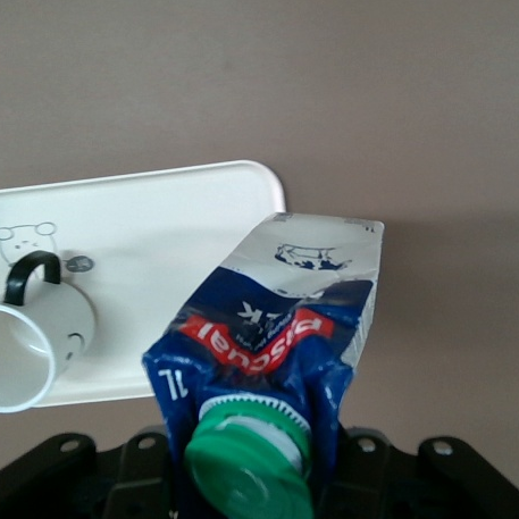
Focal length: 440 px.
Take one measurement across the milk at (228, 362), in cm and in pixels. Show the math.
Real span ≈ 4.9 cm
Endpoints: (147, 351), (350, 380)
Span in pixels = √((350 - 147)² + (380 - 351)²) = 205 px
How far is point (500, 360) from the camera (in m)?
0.441
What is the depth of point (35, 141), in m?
0.393
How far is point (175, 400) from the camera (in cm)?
10.6
